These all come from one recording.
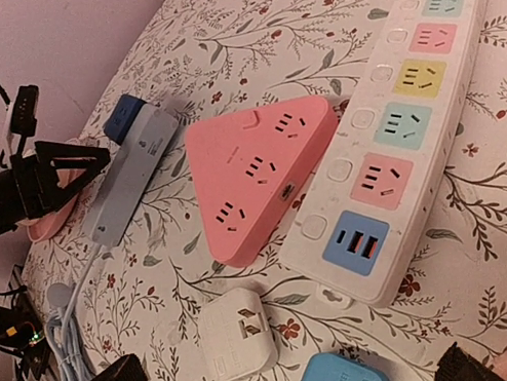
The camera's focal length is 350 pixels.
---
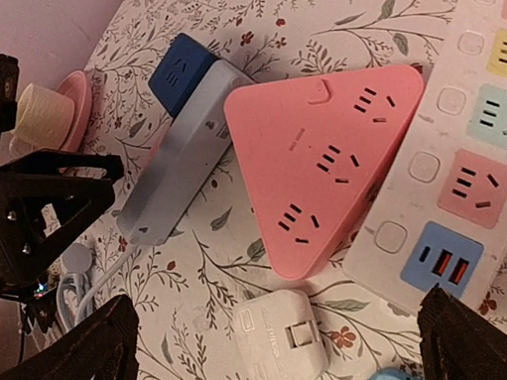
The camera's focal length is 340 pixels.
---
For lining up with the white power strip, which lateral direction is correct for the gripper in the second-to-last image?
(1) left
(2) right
2
